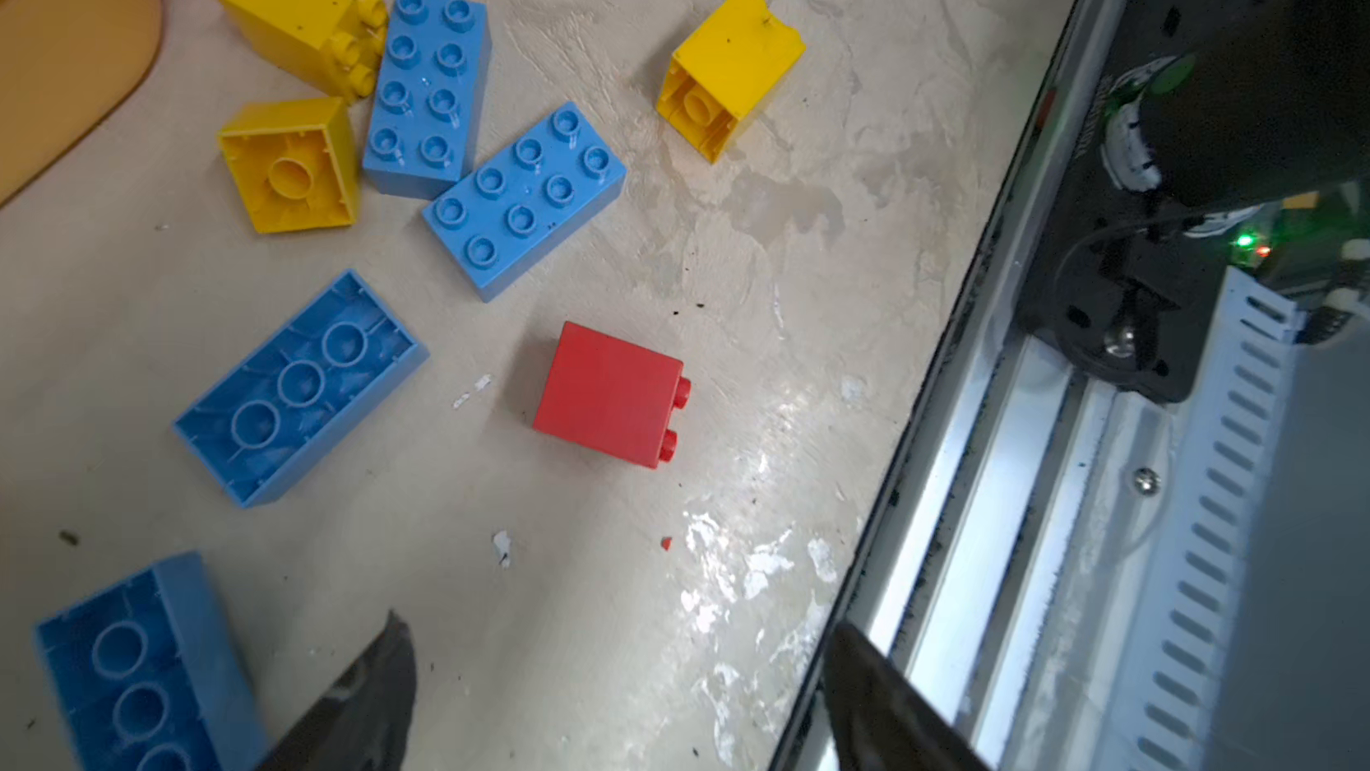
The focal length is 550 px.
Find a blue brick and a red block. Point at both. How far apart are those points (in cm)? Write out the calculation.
Blue brick: at (327, 369), depth: about 17.0 cm
Red block: at (617, 390), depth: about 16.6 cm
Offset across the image: about 8.9 cm
Depth offset = 17.0 - 16.6 = 0.4 cm
Straight-line distance = sqrt(offset across the image^2 + depth offset^2) = sqrt(8.9^2 + 0.4^2) = 8.9 cm
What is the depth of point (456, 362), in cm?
19.1
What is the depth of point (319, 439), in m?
0.161
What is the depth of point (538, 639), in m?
0.179
